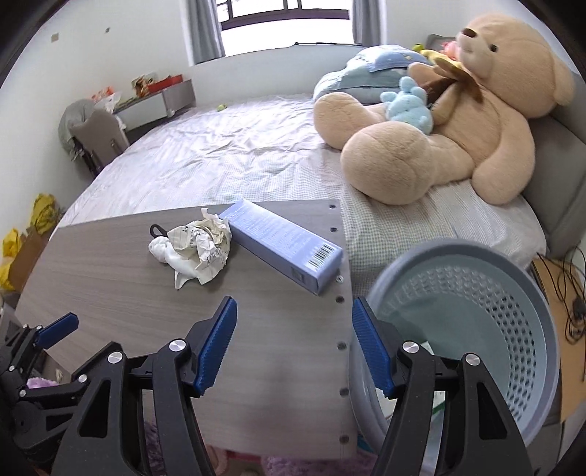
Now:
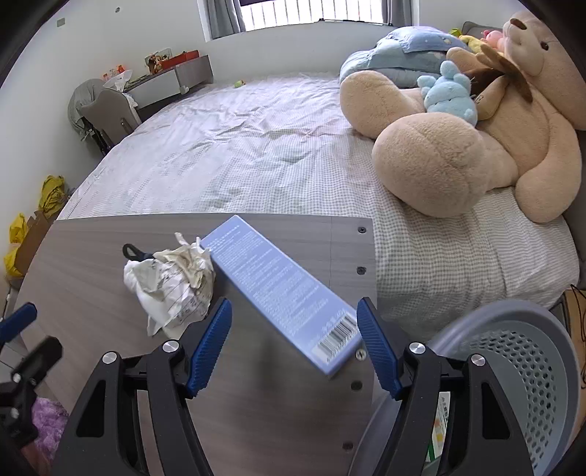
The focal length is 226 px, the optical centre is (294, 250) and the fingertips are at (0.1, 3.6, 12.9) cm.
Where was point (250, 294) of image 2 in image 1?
[259, 239]
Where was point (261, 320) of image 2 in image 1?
[266, 263]
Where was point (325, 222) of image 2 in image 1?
[304, 204]
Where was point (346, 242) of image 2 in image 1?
[321, 214]
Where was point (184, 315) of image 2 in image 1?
[211, 259]
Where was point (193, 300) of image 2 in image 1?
[217, 251]
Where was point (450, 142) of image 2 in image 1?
[395, 141]
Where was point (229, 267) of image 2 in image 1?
[243, 227]
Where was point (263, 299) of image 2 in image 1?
[269, 241]
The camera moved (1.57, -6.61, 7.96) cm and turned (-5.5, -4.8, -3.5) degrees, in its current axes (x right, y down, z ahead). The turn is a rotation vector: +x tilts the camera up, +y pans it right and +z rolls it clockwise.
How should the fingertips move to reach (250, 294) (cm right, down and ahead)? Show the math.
Same point in image 1: (259, 239)
Lens distortion: small
With the camera's turn undone = (259, 239) rotated by (5.5, 4.8, 3.5) degrees = (279, 216)
Shift in y = 216 − 294 = -78 px
Pixels from centre = 216 − 250 = -34 px
Depth = (focal length × move down − pixels from centre × move ahead) / shift = (226 × (-6.61) − (-34) × 7.96) / (-78) = (-1493.86 − (-270.64)) / (-78) = -1223.22 / (-78) = 15.7 cm
Right of the camera ≈ -3.1 cm
Down from the camera ≈ 3.2 cm
From the fingertips = (right, down, depth) − fingertips = (-3.1, 3.2, 15.7) − (0.1, 3.6, 12.9) = (-3.2, -0.4, 2.8) cm
Would the fingertips close on that exact spot? no
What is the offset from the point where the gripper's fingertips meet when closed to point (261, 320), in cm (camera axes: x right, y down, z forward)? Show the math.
Same point in image 1: (266, 263)
Lens distortion: small
With the camera's turn undone = (266, 263) rotated by (5.5, 4.8, 3.5) degrees = (285, 240)
Shift in y = 240 − 320 = -80 px
Pixels from centre = 240 − 250 = -10 px
Depth = (focal length × move down − pixels from centre × move ahead) / shift = (226 × (-6.61) − (-10) × 7.96) / (-80) = (-1493.86 − (-79.6)) / (-80) = -1414.26 / (-80) = 17.7 cm
Right of the camera ≈ -2.7 cm
Down from the camera ≈ 5.7 cm
From the fingertips = (right, down, depth) − fingertips = (-2.7, 5.7, 17.7) − (0.1, 3.6, 12.9) = (-2.8, 2.1, 4.8) cm
Would the fingertips close on that exact spot? no
